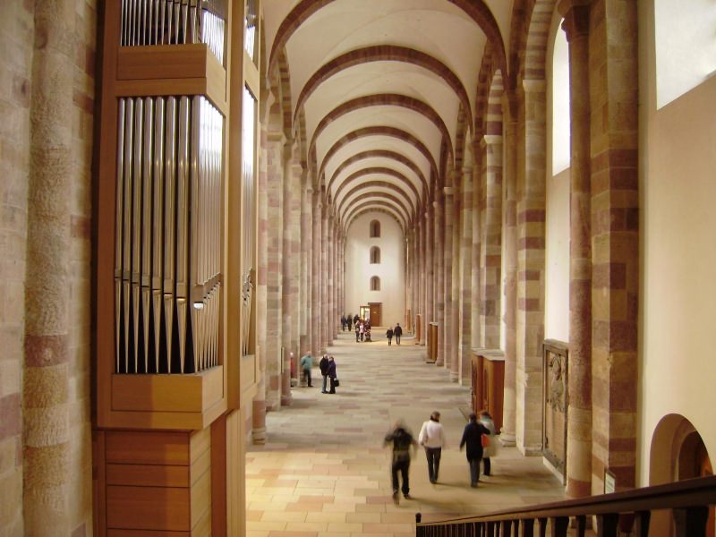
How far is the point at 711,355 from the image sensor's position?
19.4ft

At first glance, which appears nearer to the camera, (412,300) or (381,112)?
(381,112)

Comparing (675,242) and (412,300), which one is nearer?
(675,242)

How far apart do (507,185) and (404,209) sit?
3319cm

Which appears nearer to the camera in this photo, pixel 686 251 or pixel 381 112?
pixel 686 251

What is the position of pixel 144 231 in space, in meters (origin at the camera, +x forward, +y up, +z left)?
(4.55, 0.27, 1.55)

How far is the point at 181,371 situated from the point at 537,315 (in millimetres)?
8396

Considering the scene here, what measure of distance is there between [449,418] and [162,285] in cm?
1182

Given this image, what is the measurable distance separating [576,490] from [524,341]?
12.5ft

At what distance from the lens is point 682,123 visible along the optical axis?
255 inches

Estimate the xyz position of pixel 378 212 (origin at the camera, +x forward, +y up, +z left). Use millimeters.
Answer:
(55375, 4934, -1776)

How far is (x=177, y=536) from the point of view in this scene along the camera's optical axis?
182 inches

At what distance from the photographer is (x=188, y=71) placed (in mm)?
4641

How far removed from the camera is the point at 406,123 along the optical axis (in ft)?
86.2

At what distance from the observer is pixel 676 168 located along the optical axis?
663 cm

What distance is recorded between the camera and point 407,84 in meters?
21.6

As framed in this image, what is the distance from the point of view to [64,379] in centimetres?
409

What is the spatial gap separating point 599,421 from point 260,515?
464 cm

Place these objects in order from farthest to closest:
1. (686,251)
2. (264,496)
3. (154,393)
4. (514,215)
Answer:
(514,215) > (264,496) > (686,251) > (154,393)

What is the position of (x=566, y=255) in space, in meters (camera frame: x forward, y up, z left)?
(10.45, 0.22, -3.46)

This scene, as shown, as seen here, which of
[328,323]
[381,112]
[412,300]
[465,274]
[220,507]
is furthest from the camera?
[412,300]

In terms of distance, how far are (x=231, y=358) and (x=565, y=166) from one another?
773cm

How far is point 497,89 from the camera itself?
1499 centimetres
